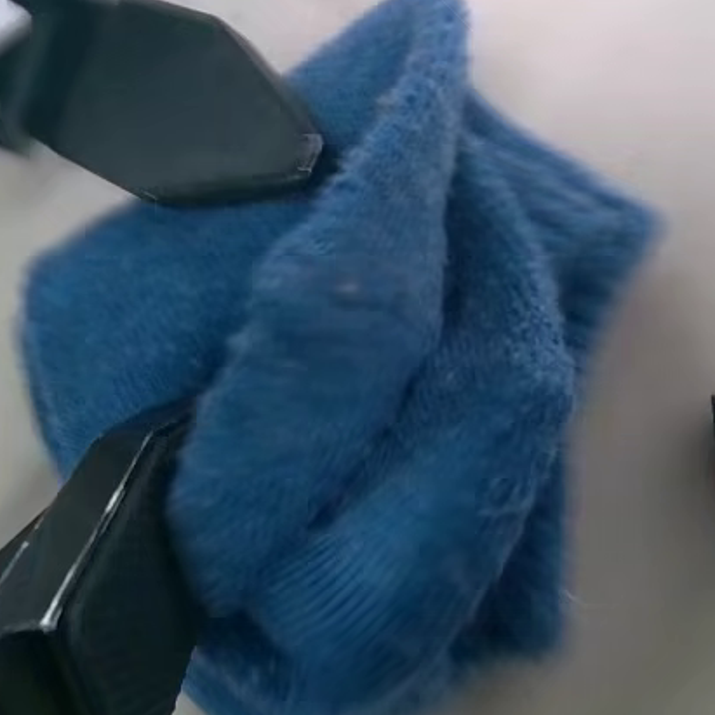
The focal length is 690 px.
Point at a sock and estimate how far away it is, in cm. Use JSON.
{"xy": [383, 428], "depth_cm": 8.0}
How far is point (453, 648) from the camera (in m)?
0.09
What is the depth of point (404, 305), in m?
0.08
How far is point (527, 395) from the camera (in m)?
0.08
